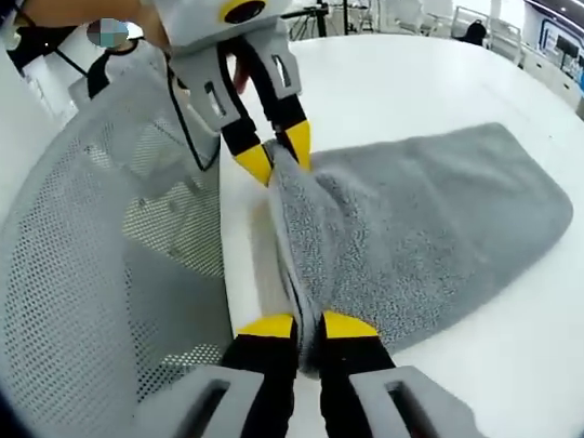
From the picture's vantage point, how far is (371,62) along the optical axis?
40.8 cm

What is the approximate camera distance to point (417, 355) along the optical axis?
0.403 feet

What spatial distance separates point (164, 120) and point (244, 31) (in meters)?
0.183

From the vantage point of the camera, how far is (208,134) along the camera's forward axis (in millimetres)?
302

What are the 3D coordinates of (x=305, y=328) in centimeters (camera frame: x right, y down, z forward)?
(0.7, 5.7, 10.9)

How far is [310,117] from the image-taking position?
296 mm

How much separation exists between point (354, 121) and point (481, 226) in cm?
20.3

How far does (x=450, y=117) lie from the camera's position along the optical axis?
259 millimetres

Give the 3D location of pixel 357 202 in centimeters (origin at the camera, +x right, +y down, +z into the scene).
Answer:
(5.4, -1.3, 18.3)

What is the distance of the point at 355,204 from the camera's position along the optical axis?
0.182 metres

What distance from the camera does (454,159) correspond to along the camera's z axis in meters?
0.203

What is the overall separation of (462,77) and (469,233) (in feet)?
1.502

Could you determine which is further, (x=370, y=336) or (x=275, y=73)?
(x=275, y=73)

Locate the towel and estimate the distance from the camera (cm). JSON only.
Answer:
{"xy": [432, 219], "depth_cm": 17.4}

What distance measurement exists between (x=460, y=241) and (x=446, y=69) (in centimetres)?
49.2

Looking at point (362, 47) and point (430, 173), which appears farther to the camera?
point (362, 47)

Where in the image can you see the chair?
(409,13)

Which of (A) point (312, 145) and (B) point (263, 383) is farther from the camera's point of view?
(A) point (312, 145)

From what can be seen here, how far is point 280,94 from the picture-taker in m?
0.162
